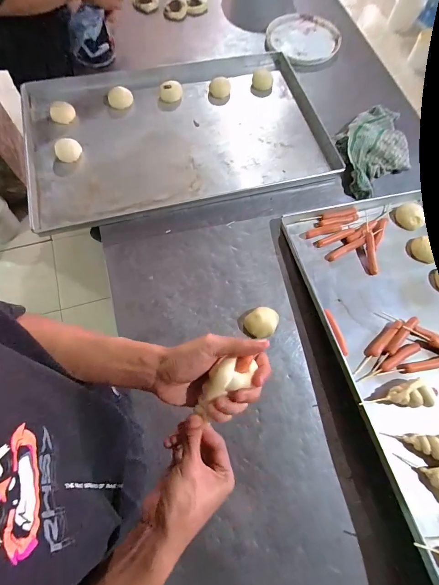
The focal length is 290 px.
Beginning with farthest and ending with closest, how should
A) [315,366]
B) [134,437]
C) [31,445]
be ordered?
1. [315,366]
2. [134,437]
3. [31,445]

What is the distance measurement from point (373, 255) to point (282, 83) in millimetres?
585

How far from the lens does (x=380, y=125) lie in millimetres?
770

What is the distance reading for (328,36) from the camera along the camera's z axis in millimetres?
919

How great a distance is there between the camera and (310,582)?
1.480 feet

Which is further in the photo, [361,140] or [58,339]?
[361,140]

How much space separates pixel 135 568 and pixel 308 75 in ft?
3.705

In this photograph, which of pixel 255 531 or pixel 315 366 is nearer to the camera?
pixel 255 531

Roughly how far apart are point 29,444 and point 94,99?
0.855 meters

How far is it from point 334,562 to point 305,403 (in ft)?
0.772

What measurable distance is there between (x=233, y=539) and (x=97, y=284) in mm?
1268

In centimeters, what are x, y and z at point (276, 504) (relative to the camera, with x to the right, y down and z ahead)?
(9.4, 35.0, 48.8)

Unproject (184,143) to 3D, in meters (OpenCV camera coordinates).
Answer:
(-0.090, -0.377, 0.749)

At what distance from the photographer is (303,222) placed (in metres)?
0.684

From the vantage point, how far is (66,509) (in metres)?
0.243

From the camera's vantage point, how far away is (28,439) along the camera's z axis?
220 millimetres

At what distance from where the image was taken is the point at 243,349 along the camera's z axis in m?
0.295

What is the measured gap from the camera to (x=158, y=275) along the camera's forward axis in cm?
61.7

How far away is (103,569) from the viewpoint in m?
0.280

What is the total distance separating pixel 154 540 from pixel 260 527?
0.271m

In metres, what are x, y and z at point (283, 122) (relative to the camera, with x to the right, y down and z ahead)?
(0.173, -0.456, 0.794)

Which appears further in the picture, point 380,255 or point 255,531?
point 380,255

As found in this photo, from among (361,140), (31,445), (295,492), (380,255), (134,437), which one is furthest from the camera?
(361,140)
